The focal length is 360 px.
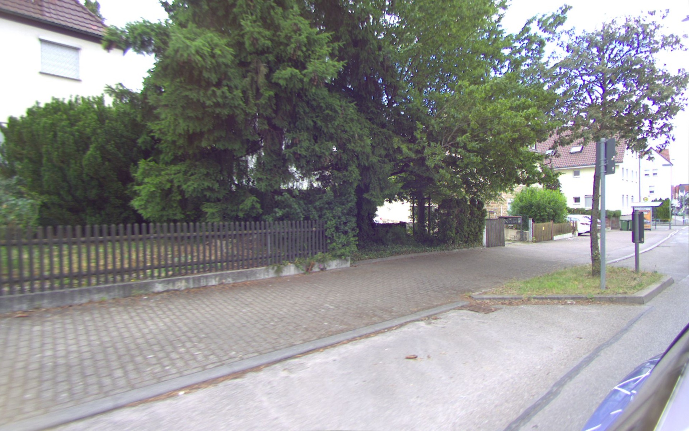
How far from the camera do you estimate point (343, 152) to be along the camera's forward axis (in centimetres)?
831

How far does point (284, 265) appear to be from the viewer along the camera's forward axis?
774cm

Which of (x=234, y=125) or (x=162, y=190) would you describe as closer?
(x=234, y=125)

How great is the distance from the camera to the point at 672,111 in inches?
299

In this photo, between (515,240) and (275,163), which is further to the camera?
(515,240)

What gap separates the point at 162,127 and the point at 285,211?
3.24 meters

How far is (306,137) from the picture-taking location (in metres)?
7.83

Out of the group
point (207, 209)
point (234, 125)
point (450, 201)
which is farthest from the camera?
point (450, 201)

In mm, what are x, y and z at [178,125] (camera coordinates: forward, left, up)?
(7184, 3253, 1658)

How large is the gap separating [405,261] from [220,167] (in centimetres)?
542

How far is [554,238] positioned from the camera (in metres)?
20.8

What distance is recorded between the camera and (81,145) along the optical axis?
26.7 ft

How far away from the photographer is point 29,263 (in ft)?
20.4

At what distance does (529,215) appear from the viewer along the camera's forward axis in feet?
72.5

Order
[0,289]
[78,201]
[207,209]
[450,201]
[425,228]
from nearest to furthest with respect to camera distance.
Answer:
[0,289], [207,209], [78,201], [450,201], [425,228]

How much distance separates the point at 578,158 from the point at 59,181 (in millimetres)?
47992

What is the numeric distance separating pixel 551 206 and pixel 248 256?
20053mm

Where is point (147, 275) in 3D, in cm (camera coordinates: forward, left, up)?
(617, 334, -107)

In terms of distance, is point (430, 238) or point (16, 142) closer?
point (16, 142)

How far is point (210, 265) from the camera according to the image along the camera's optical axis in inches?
264

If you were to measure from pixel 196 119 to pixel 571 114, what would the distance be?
301 inches

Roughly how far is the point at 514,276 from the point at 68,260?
8789 mm

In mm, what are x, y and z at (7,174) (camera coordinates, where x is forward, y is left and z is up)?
(8786, 8199, 881)
